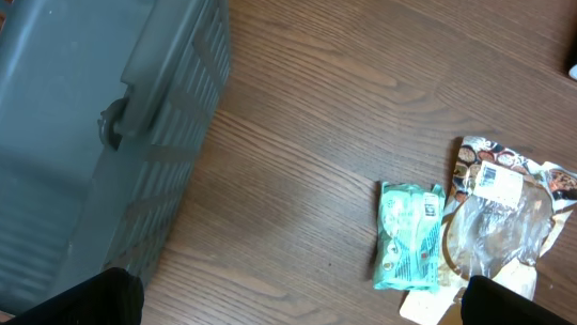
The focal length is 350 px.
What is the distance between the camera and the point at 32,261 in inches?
14.78

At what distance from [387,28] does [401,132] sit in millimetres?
126

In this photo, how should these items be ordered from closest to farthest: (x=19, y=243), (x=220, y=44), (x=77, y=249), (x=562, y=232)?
(x=77, y=249)
(x=220, y=44)
(x=19, y=243)
(x=562, y=232)

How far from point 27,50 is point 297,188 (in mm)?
333

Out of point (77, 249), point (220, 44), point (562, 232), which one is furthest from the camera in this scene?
point (562, 232)

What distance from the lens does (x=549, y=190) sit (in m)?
0.382

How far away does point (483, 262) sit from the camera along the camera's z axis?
383mm

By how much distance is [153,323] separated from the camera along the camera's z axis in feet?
1.318

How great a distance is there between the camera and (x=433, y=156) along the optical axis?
0.411 metres

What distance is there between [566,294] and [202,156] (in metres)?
0.471

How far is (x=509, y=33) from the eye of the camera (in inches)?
16.40

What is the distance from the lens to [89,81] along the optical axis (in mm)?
388

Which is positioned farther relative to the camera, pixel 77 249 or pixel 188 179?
pixel 188 179

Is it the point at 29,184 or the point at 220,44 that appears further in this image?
the point at 29,184

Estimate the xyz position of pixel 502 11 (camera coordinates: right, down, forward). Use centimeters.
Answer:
(26.3, -18.6, 41.7)

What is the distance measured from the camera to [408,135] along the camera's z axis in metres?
0.411

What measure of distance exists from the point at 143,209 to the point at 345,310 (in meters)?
0.276

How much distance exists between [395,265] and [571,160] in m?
0.260

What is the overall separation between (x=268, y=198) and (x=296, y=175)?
4.2cm

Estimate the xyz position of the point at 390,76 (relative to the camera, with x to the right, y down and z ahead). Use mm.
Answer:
(122, -103, 413)

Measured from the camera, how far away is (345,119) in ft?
1.348

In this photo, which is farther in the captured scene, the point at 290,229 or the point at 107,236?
the point at 290,229

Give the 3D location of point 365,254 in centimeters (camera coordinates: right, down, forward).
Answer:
(9.2, 10.9, 40.6)
